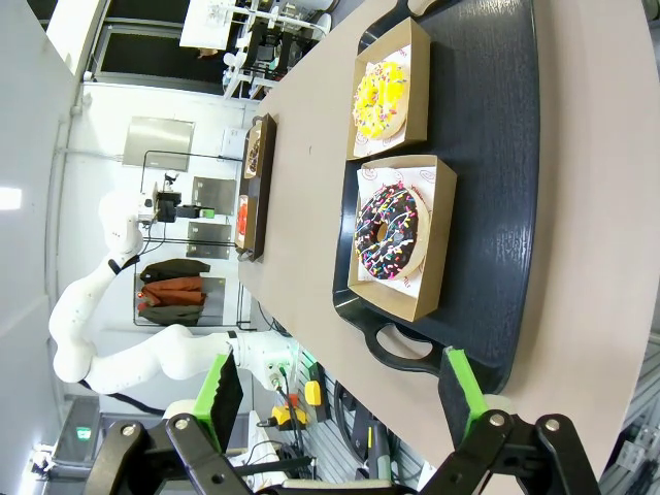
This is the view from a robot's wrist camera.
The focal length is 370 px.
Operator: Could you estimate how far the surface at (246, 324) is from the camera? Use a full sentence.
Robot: The camera is separated from the surface at (246, 324) by 452.1 cm.
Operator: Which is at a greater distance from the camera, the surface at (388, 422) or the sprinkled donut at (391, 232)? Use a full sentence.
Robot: Between the sprinkled donut at (391, 232) and the surface at (388, 422), the one that lies farther from the camera is the surface at (388, 422).
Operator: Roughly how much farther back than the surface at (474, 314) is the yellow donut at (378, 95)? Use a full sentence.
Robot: The front-to-back separation from the surface at (474, 314) back to the yellow donut at (378, 95) is 8.9 cm.
